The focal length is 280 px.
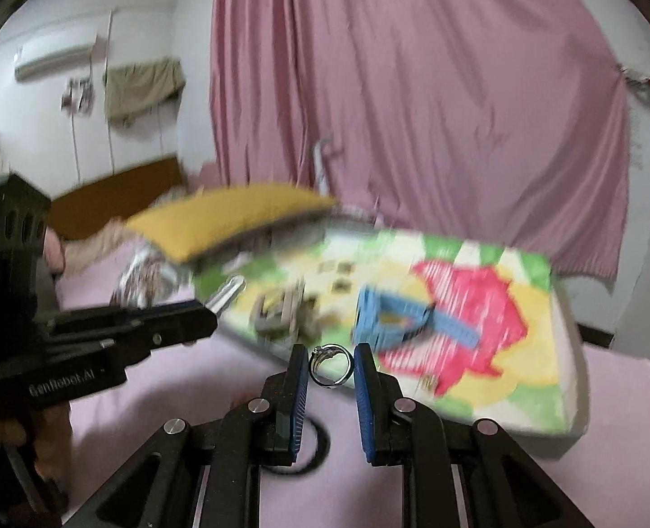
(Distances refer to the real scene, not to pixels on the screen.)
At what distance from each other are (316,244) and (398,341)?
246mm

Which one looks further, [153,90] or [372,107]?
[153,90]

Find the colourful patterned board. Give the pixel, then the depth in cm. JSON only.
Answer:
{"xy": [528, 352], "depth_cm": 18.8}

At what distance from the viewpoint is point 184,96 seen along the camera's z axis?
6.350 feet

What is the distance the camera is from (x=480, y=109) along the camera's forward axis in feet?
2.991

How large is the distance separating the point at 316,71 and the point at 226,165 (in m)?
1.000

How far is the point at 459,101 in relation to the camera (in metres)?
0.954

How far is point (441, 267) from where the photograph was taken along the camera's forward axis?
0.325m

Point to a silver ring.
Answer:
(332,366)

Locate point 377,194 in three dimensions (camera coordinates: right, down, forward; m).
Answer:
(0.270, -0.361, 1.382)

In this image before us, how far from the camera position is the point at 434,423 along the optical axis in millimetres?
63

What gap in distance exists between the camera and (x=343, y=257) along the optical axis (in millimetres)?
381

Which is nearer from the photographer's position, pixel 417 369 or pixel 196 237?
pixel 417 369

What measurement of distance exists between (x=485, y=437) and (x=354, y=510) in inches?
4.12

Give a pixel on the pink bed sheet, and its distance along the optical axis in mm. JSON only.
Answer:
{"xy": [217, 384], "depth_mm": 196}

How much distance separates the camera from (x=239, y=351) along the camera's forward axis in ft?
0.752

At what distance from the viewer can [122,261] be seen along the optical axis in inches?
53.88

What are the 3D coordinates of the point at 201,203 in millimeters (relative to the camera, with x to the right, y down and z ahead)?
(-344, -172, 706)

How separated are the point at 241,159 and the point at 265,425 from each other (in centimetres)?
198.3

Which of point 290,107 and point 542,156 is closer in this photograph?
point 542,156
